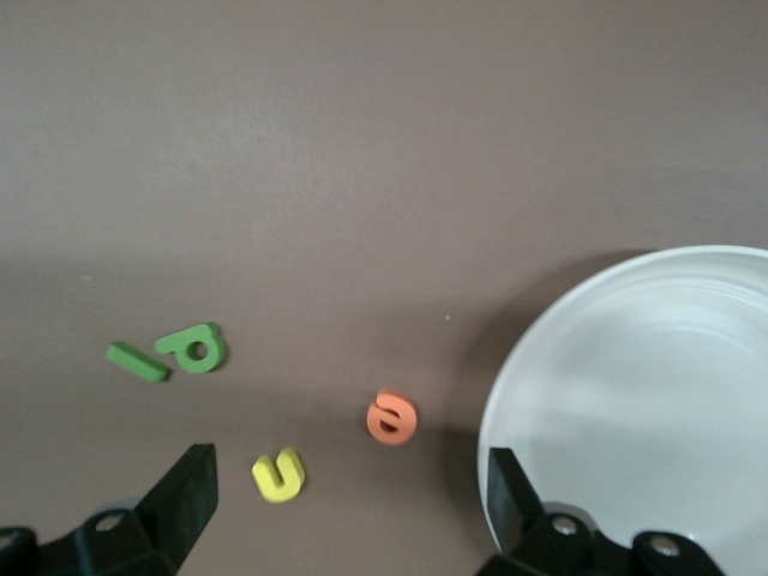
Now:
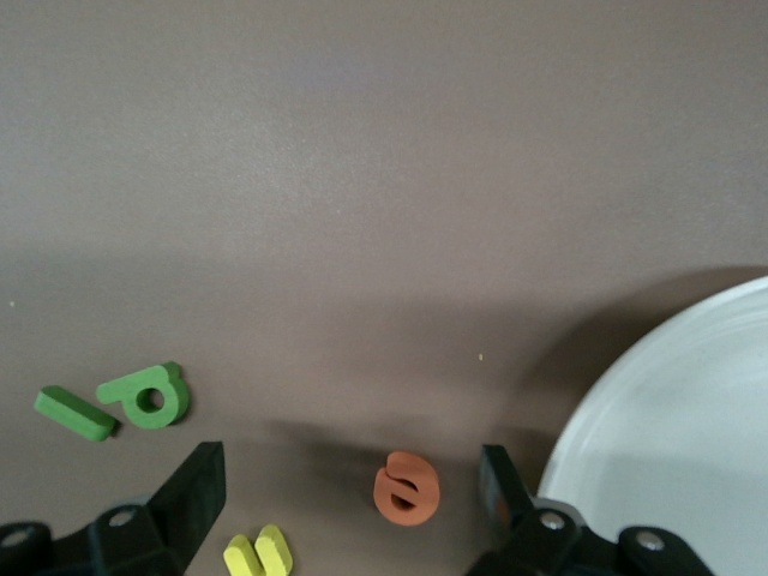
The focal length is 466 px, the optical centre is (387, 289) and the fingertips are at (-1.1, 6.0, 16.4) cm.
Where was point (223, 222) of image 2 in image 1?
[253, 215]
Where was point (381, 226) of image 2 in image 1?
[372, 218]
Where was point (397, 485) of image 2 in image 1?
[384, 413]
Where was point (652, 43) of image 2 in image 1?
[572, 84]
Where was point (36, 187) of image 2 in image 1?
[108, 188]
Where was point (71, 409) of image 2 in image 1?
[134, 358]
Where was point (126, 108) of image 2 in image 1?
[178, 127]
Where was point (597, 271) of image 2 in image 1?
[531, 254]
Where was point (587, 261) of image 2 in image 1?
[525, 245]
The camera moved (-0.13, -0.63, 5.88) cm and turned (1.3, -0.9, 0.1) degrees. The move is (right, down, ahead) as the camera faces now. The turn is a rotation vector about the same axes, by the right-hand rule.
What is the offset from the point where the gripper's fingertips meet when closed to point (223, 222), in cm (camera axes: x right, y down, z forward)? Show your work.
Match in image 1: (253, 215)
Lens distortion: small
Without the rotation = (253, 215) rotated by (-1.3, 0.9, -0.1) degrees = (261, 226)
Disparity in x = 261 - 223 = 38 px
Pixels from centre = 261 - 387 = -126 px
Depth = (focal length * move right - pixels from centre * move ahead) / disparity = (466 * (-0.13) - (-126) * 5.88) / 38 = (-60.58 - (-740.88)) / 38 = 680.3 / 38 = 17.9 cm
Right of the camera = (x - centre x) * depth / focal length = (223 - 387) * 17.9 / 466 = -6.3 cm
Down from the camera = (y - centre y) * depth / focal length = (222 - 289) * 17.9 / 466 = -2.6 cm
From the fingertips = (right, down, depth) - fingertips = (-6.3, -2.6, 17.9) - (-1.1, 6.0, 16.4) = (-5.2, -8.6, 1.5) cm
Would closing now pinch that exact spot? no
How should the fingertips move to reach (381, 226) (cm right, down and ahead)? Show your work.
Match in image 1: (372, 218)
Lens distortion: small
Without the rotation = (372, 218) rotated by (-1.3, 0.9, -0.1) degrees = (379, 229)
Disparity in y = 229 - 226 = 3 px, too small to triangulate
Depth ≈ 17.6 cm
Right of the camera = (x - centre x) * depth / focal length = (381 - 387) * 17.6 / 466 = -0.2 cm
Down from the camera = (y - centre y) * depth / focal length = (226 - 289) * 17.6 / 466 = -2.4 cm
From the fingertips = (right, down, depth) - fingertips = (-0.2, -2.4, 17.6) - (-1.1, 6.0, 16.4) = (0.9, -8.4, 1.2) cm
Would closing now pinch that exact spot? no
